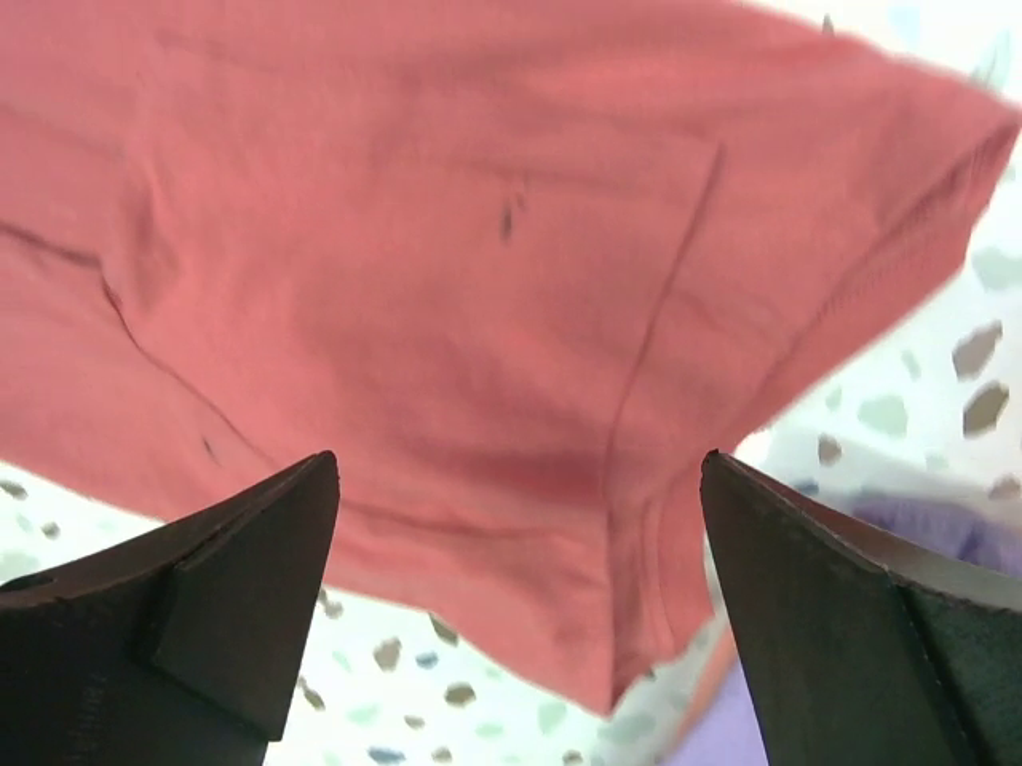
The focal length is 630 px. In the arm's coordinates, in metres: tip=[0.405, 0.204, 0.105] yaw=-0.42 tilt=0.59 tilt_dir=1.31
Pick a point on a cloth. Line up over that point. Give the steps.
Cloth: at (481, 251)
Where the gripper would land: (548, 370)
Gap right in the picture ~ -0.024 m
Gap up in the picture ~ 0.044 m
Picture right, in the arm's axes = (cos(yaw), sin(yaw)) = (cos(-0.42), sin(-0.42)) = (0.913, -0.408)
Picture up, in the arm's axes = (-sin(yaw), cos(yaw)) = (0.408, 0.913)
Move = gap right * picture right + gap up * picture up = -0.024 * (0.913, -0.408) + 0.044 * (0.408, 0.913) = (-0.004, 0.050) m
New position = tip + move = (0.405, 0.204) + (-0.004, 0.050) = (0.401, 0.254) m
Length of the move = sqrt((-0.004)**2 + 0.050**2) = 0.050 m
Already lined up (within 0.02 m)? 0.050 >= 0.02, so no
